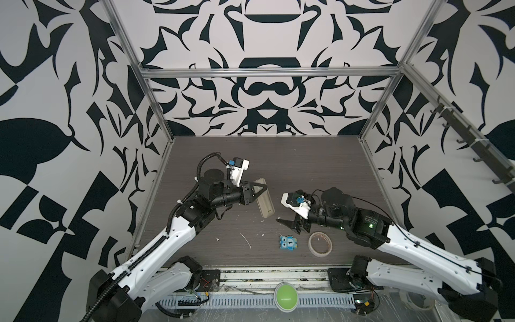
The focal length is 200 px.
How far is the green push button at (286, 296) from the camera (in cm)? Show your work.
Endpoints: (273, 296), (298, 296)
Actual span ≈ 8.7 cm
Apparent span = 298 - 273 = 25 px
Depth = focal length * actual span / apparent span = 200 * 8.7 / 25 = 69.6 cm
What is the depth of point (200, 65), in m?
0.94
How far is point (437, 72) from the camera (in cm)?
76.2
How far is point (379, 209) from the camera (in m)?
0.53
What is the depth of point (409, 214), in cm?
91.1
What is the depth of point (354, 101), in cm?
108.9
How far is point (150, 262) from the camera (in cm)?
43.8
